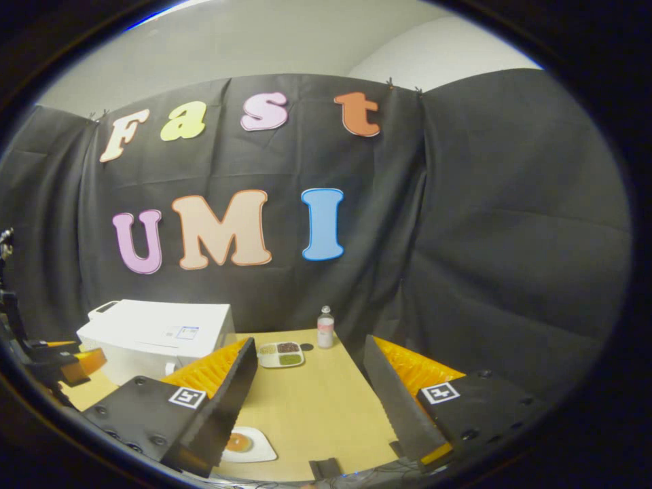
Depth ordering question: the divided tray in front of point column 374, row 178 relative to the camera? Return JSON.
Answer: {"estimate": true}
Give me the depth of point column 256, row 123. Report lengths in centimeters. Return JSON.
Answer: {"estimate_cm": 75.4}
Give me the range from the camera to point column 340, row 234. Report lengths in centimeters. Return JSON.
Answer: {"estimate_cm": 91.9}
